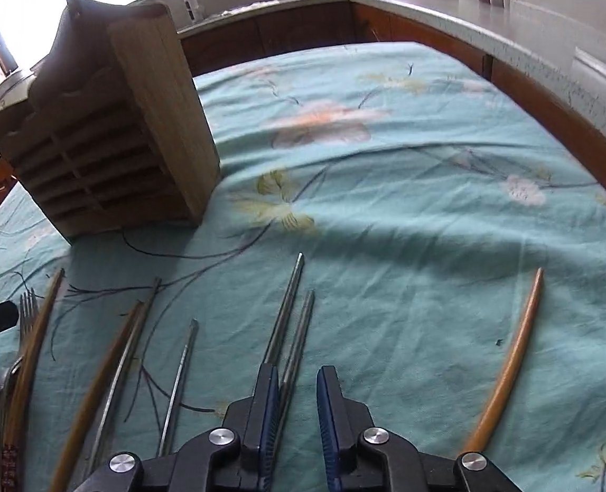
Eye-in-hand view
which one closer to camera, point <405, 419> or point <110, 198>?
point <405, 419>
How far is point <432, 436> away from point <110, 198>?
229mm
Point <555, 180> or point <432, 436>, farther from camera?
point <555, 180>
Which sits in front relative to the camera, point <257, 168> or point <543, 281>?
point <543, 281>
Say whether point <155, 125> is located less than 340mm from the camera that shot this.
yes
